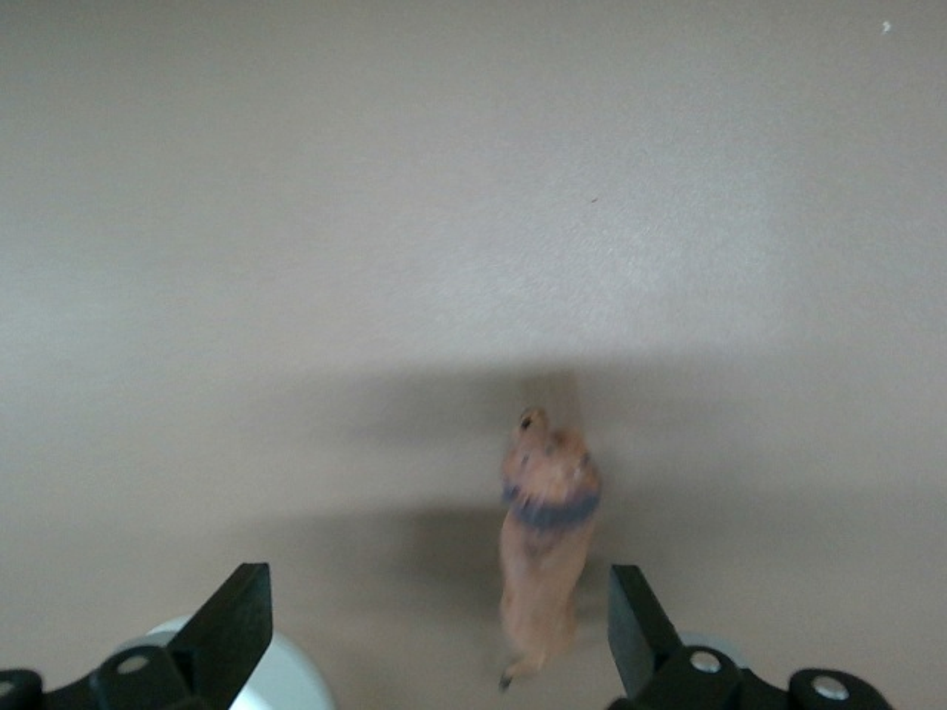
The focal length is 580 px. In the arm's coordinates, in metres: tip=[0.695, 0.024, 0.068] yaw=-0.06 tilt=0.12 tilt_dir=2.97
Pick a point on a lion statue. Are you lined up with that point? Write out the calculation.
Lion statue: at (545, 555)
Going straight down, the gripper lands at: (477, 492)
Offset right in the picture ≈ 0.029 m
Offset up in the picture ≈ -0.006 m
Picture right, in the arm's axes = (cos(yaw), sin(yaw)) = (cos(-0.06), sin(-0.06)) = (0.998, -0.060)
Picture up, in the arm's axes = (-sin(yaw), cos(yaw)) = (0.060, 0.998)
Move = offset right × picture right + offset up × picture up = 0.029 × (0.998, -0.060) + (-0.006) × (0.060, 0.998) = (0.029, -0.008) m
Goal = tip + move = (0.695, 0.024) + (0.029, -0.008) = (0.724, 0.016) m
Length of the move = √(0.029² + (-0.008)²) = 0.030 m
Lined up (within 0.02 m)? 0.030 ≥ 0.02, so no
